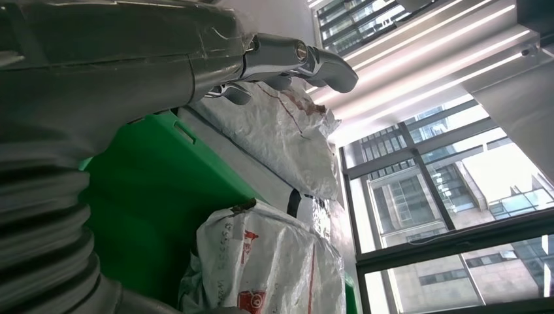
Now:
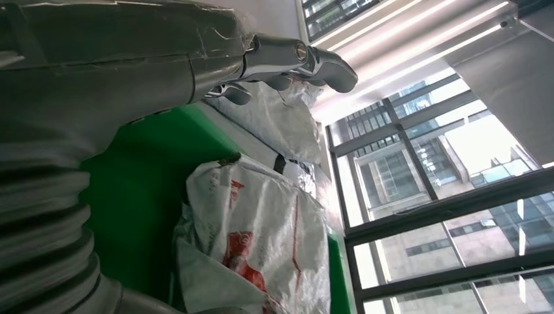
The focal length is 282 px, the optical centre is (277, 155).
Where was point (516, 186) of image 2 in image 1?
[539, 221]
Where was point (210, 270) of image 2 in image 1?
out of view
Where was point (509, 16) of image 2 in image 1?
[531, 44]
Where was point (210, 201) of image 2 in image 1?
[221, 255]
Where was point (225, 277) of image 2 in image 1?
out of view
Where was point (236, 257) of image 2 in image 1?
out of view
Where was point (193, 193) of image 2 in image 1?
[203, 245]
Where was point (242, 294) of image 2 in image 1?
out of view
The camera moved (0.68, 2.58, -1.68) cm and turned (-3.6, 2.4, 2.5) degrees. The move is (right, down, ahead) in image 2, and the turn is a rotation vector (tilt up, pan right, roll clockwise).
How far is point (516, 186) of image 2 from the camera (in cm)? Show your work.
In image 1: (539, 221)
Lens distortion: small
With the camera's turn undone = (539, 221) rotated by (3.6, -2.4, -2.5) degrees = (517, 190)
Shift in y = 190 − 186 = 4 px, too small to triangulate
Depth ≈ 251.8 cm
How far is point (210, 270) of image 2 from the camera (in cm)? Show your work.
In image 1: out of view, so can't triangulate
Depth ≈ 19.7 cm
